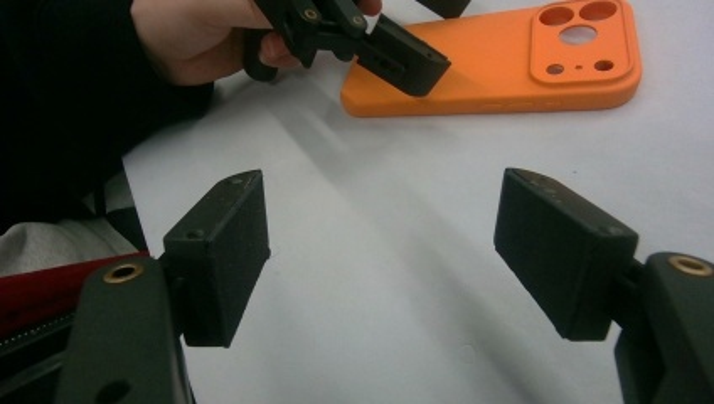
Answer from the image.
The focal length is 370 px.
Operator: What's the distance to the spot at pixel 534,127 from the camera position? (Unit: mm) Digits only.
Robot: 178
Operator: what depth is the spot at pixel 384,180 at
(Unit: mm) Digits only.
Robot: 190
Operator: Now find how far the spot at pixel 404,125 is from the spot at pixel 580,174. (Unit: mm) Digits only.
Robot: 91
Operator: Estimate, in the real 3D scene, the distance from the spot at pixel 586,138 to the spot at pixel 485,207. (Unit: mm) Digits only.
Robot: 57
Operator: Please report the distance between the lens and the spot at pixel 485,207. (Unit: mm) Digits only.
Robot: 162
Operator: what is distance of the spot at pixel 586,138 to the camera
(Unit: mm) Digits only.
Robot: 165
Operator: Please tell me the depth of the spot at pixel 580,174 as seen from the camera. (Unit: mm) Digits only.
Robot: 156
